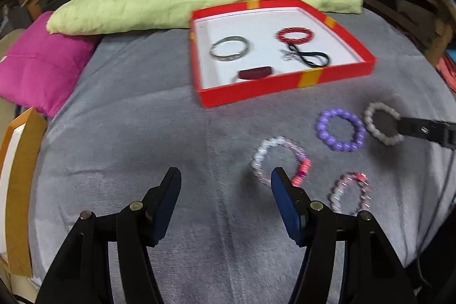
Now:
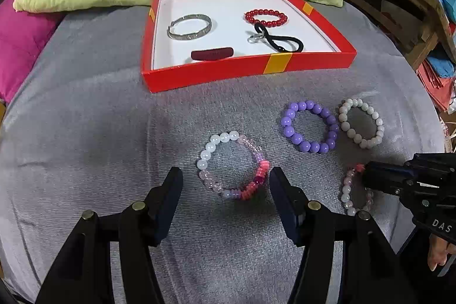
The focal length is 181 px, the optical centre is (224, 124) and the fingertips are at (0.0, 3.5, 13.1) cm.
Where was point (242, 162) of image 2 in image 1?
[288, 161]
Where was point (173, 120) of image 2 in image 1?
[228, 130]
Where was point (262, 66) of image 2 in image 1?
[297, 81]
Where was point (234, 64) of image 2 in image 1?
[275, 81]
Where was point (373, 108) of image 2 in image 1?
[394, 110]
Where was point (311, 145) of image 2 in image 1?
[343, 145]
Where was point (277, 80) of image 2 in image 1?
[311, 92]
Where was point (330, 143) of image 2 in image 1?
[358, 142]
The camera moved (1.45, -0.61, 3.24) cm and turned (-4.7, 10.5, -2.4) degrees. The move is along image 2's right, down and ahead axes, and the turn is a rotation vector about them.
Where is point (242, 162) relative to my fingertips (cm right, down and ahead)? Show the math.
Same point in image 1: (288, 161)
Lens distortion: too large to triangulate
Depth by eye ~ 13.6 cm
Right of the camera = (x - centre x) * depth / focal length = (242 - 224) * 13.6 / 181 = 1.4 cm
Down from the camera = (y - centre y) * depth / focal length = (162 - 124) * 13.6 / 181 = 2.9 cm
Offset = (right, down, depth) - fingertips = (1.4, 2.9, 13.6) - (0.0, 3.5, 13.1) = (1.4, -0.6, 0.5) cm
If I closed now, would that point be between the fingertips? maybe
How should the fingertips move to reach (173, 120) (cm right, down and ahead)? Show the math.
Same point in image 1: (228, 130)
Lens distortion: small
With the camera's turn undone = (228, 130) rotated by (4.7, -10.5, 2.4) degrees = (195, 115)
Disparity in x = 195 - 173 = 22 px
Pixels from centre = 195 - 224 = -29 px
Depth = (focal length * move right - pixels from centre * move ahead) / disparity = (181 * 1.45 - (-29) * 3.24) / 22 = (262.45 - (-93.96)) / 22 = 356.41 / 22 = 16.2 cm
Right of the camera = (x - centre x) * depth / focal length = (173 - 224) * 16.2 / 181 = -4.6 cm
Down from the camera = (y - centre y) * depth / focal length = (120 - 124) * 16.2 / 181 = -0.4 cm
Offset = (right, down, depth) - fingertips = (-4.6, -0.4, 16.2) - (0.0, 3.5, 13.1) = (-4.6, -3.9, 3.1) cm
If I closed now, would that point be between the fingertips? no
